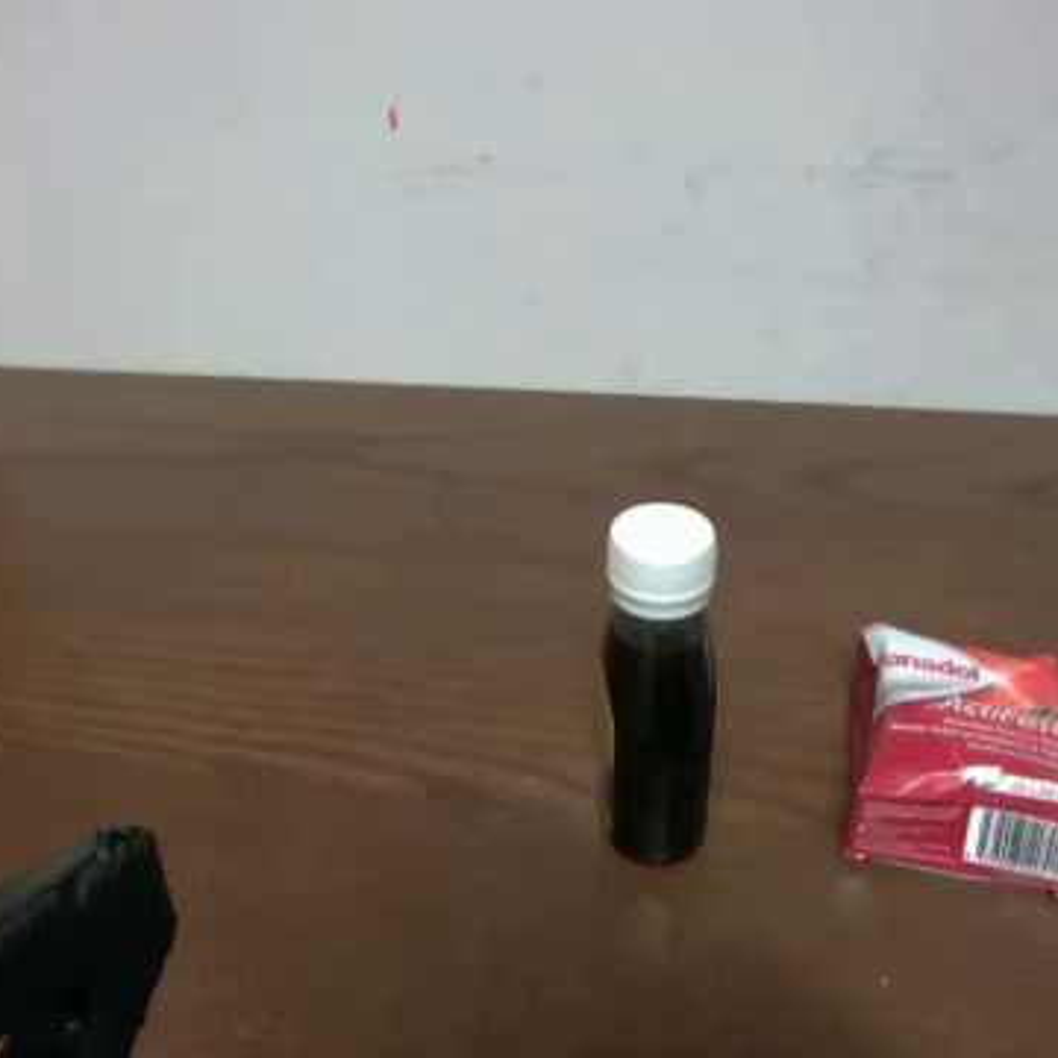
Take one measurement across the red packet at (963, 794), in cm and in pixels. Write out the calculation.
Actual span ~ 7.8 cm
Opposite edges: (949, 875), (989, 652)
Span in the image = sqrt((989 - 949)**2 + (875 - 652)**2) = 227 px
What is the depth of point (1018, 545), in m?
0.46
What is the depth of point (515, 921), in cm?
28.5
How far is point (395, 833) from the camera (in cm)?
31.4
